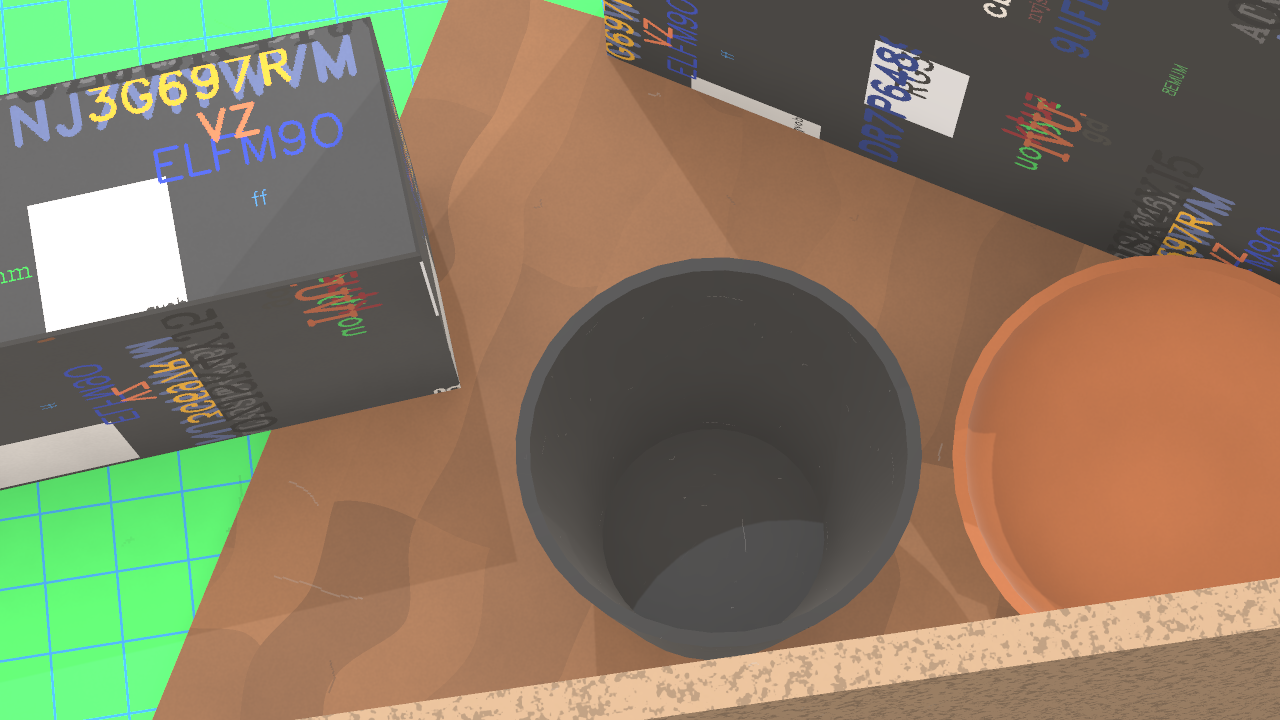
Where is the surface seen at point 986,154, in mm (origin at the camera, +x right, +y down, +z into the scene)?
(84, -50, 540)

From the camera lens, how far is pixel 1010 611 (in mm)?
533

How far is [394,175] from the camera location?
473 mm

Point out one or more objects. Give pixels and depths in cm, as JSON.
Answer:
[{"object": "cup", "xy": [718, 454], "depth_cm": 54.3}]

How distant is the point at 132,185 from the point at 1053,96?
8.04 inches

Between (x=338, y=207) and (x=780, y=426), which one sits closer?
(x=338, y=207)

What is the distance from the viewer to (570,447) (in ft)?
1.639

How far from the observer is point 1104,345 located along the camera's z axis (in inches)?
21.44

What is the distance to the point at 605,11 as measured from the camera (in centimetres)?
55.8

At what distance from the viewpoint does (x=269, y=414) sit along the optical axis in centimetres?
53.9

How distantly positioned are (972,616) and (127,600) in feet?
0.671

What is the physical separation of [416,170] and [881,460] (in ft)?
0.519

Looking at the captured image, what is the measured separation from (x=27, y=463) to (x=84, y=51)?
11.9 cm

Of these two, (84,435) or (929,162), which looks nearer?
(84,435)

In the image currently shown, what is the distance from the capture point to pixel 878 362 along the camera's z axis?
472mm

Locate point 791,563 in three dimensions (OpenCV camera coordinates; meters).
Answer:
(0.036, 0.049, 0.534)

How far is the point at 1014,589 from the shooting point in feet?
1.667
